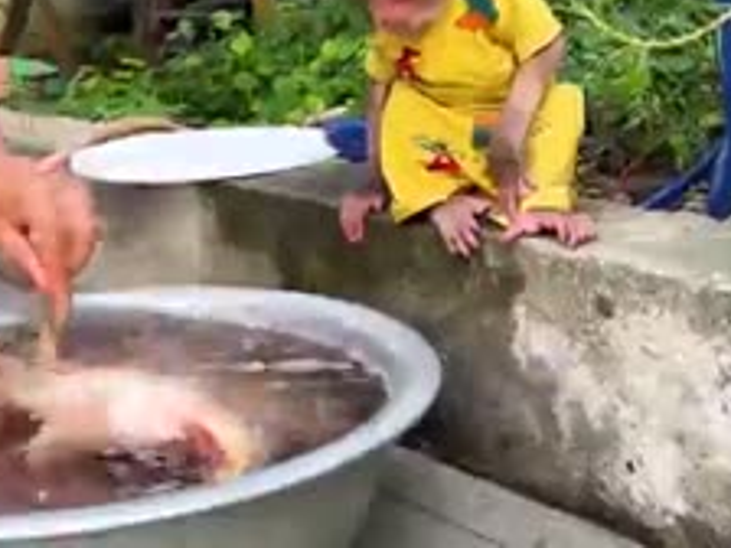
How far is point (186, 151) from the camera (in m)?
1.967
